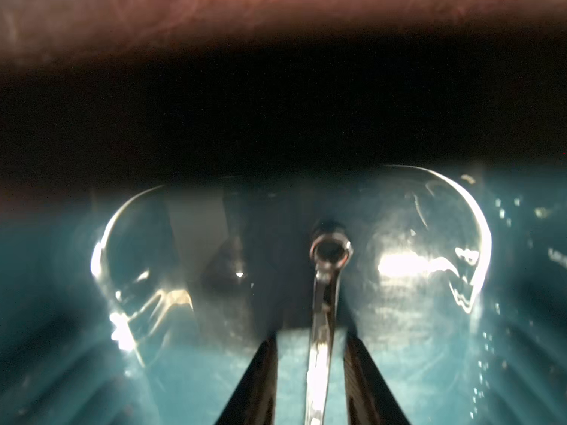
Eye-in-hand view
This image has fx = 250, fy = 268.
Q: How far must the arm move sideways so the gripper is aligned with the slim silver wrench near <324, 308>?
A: 0.4 cm to the right.
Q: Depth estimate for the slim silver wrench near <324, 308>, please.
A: Approx. 8.8 cm.
